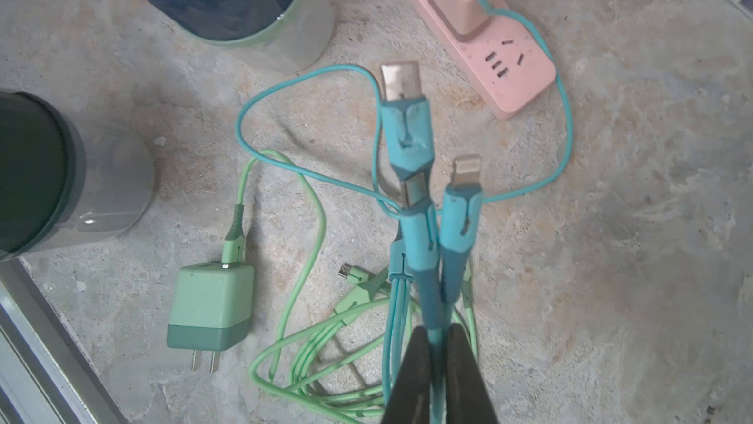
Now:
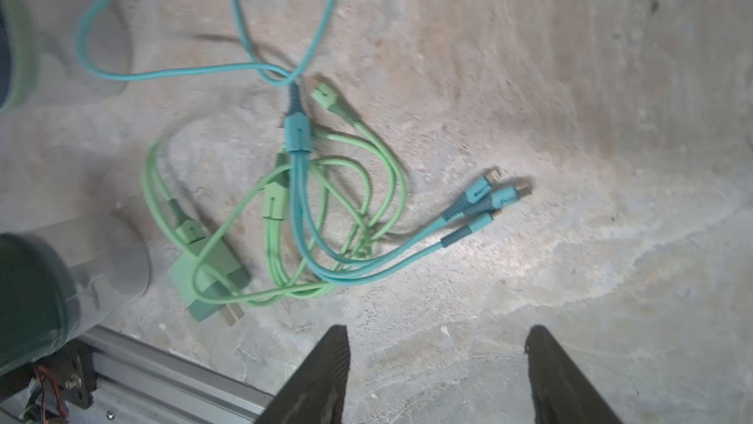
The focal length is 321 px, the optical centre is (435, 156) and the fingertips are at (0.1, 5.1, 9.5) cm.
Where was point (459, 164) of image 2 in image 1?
[522, 406]
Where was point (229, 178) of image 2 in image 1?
[312, 234]
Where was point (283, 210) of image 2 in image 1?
[352, 317]
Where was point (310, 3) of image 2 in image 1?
[499, 192]
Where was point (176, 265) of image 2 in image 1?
[200, 275]
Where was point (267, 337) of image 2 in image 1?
[210, 400]
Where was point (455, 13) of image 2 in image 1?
[593, 305]
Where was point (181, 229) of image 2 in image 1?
[231, 243]
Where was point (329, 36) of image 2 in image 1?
[495, 228]
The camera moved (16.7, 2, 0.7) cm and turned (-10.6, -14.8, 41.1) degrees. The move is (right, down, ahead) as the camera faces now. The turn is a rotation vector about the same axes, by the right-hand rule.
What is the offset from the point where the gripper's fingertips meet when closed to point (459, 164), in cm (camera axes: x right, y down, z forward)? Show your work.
Match in image 1: (522, 406)
Lens distortion: small
With the camera's turn undone = (522, 406) rotated by (10.6, 14.8, -41.1) degrees = (740, 208)
Disparity in x = 740 - 459 = 281 px
Pixels from centre = 740 - 435 = 305 px
Depth = (focal length · move right - pixels from centre · move ahead) / disparity = (321 · 16.7 - 305 · 0.7) / 281 = (5360.7 - 213.5) / 281 = 5147.2 / 281 = 18.3 cm
Right of the camera = (x - centre x) · depth / focal length = (459 - 435) · 18.3 / 321 = 1.4 cm
Down from the camera = (y - centre y) · depth / focal length = (164 - 156) · 18.3 / 321 = 0.5 cm
Offset = (right, down, depth) - fingertips = (1.4, 0.5, 18.3) - (0.1, 5.1, 9.5) = (1.3, -4.6, 8.8) cm
Between the fingers? no
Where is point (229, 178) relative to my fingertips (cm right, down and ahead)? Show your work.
Match in image 1: (312, 234)
Lens distortion: small
With the camera's turn undone = (312, 234) rotated by (10.6, 14.8, -41.1) degrees = (451, 205)
Disparity in x = 451 - 229 = 222 px
Pixels from centre = 451 - 435 = 16 px
Depth = (focal length · move right - pixels from centre · move ahead) / disparity = (321 · 16.7 - 16 · 0.7) / 222 = (5360.7 - 11.2) / 222 = 5349.5 / 222 = 24.1 cm
Right of the camera ≈ -15.5 cm
Down from the camera ≈ 1.5 cm
Offset = (right, down, depth) - fingertips = (-15.5, 1.5, 24.1) - (0.1, 5.1, 9.5) = (-15.6, -3.6, 14.6) cm
Between the fingers? no
